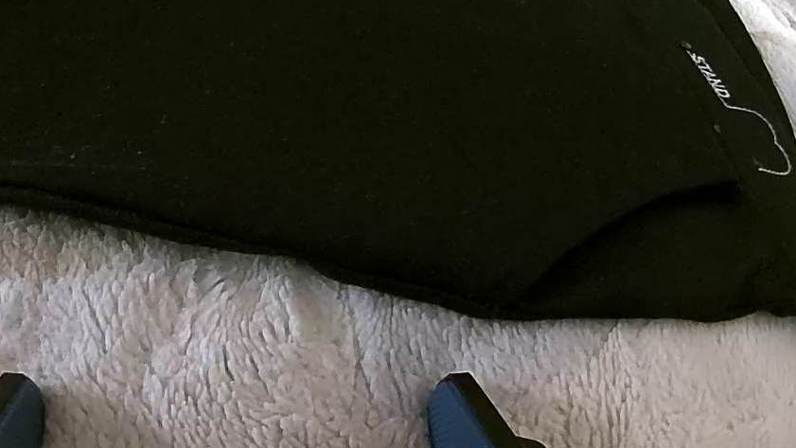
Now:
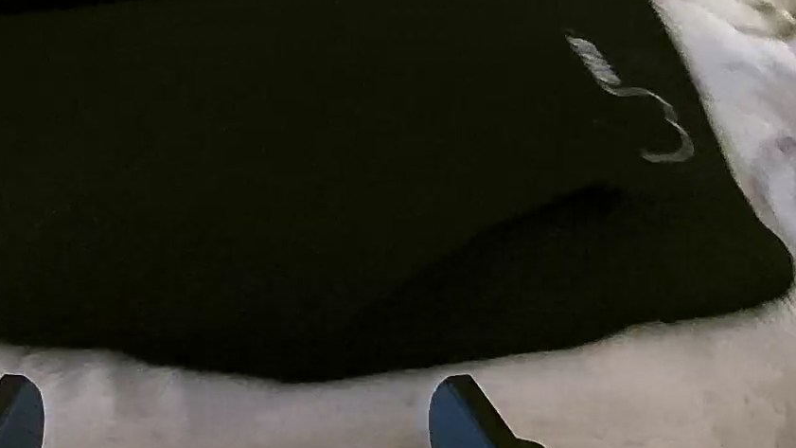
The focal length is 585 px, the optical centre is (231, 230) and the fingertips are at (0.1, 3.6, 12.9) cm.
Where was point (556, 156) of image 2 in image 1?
[689, 151]
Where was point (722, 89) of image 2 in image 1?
out of view
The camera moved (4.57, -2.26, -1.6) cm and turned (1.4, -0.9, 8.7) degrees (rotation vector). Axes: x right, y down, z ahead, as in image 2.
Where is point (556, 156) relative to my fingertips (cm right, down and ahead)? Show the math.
In image 1: (689, 151)
Lens distortion: too large to triangulate
Estimated depth ~ 16.2 cm
Right of the camera ~ 10.2 cm
Down from the camera ~ -2.3 cm
From the fingertips = (right, down, depth) - fingertips = (10.2, -2.3, 16.2) - (0.1, 3.6, 12.9) = (10.1, -5.9, 3.3) cm
Would the fingertips close on that exact spot? no
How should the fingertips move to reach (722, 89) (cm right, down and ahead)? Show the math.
In image 1: out of view, so can't triangulate
Estimated depth ~ 17.3 cm
Right of the camera ~ 20.4 cm
Down from the camera ~ -5.9 cm
From the fingertips = (right, down, depth) - fingertips = (20.4, -5.9, 17.3) - (0.1, 3.6, 12.9) = (20.3, -9.5, 4.4) cm
Would the fingertips close on that exact spot? no
